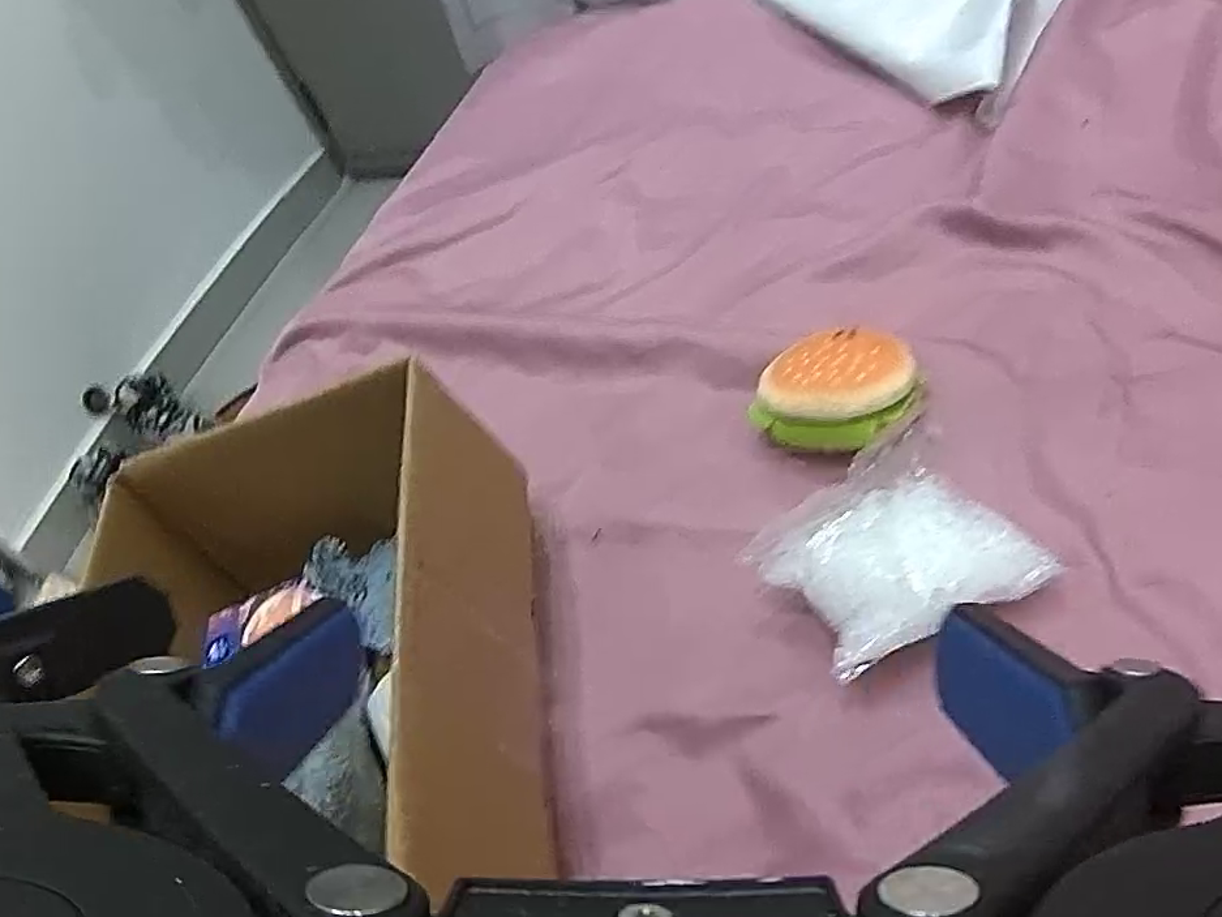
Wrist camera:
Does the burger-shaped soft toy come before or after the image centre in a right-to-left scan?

Before

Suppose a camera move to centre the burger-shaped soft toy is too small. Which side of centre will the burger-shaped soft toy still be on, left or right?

Right

